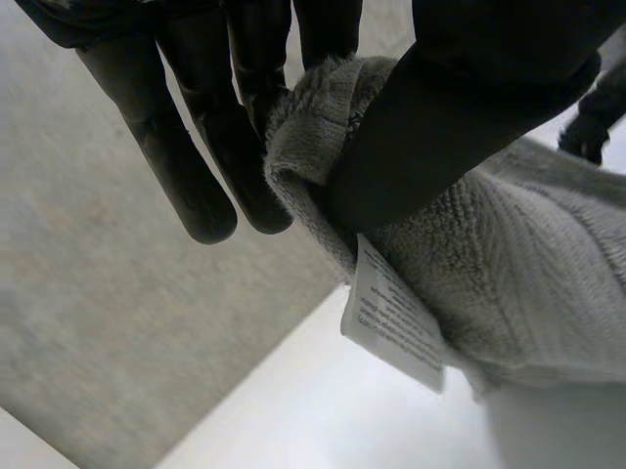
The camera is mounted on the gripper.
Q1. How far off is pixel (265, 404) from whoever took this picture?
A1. 61.7 centimetres

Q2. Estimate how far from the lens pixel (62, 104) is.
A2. 62.7 centimetres

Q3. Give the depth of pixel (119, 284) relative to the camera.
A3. 66.6 centimetres

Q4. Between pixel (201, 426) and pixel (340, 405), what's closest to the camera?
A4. Pixel (340, 405)

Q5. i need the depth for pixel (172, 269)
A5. 69.3 centimetres

